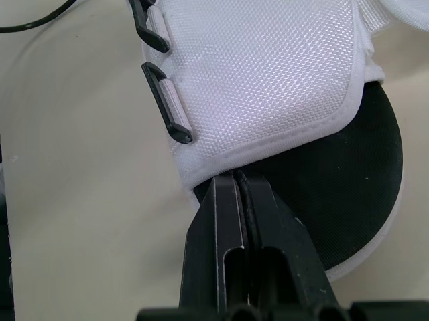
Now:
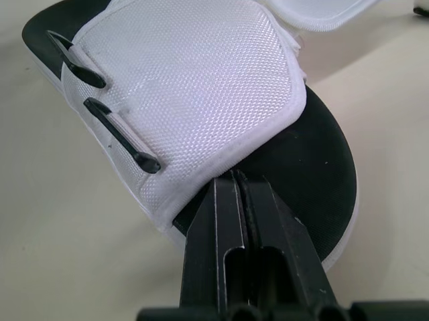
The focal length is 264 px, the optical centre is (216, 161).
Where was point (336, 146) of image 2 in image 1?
moved
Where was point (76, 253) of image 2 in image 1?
[143, 206]
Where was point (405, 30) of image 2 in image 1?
out of view
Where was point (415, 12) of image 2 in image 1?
out of view
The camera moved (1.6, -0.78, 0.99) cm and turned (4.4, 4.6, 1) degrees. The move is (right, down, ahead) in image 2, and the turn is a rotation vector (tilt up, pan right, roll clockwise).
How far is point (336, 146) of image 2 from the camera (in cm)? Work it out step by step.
Same point in image 1: it moved, so can't triangulate
Estimated depth ≈ 10.6 cm
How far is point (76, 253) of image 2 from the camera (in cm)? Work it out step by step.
Same point in image 1: (143, 206)
Lens distortion: small
With the camera's turn undone = (143, 206) rotated by (-4.4, -4.6, -1) degrees = (119, 230)
Disparity in x = 119 - 76 = 43 px
Pixels from centre = 119 - 216 = -97 px
Depth = (focal length · move right - pixels from centre · move ahead) / disparity = (264 · 1.6 - (-97) · 0.99) / 43 = (422.4 - (-96.03)) / 43 = 518.43 / 43 = 12.1 cm
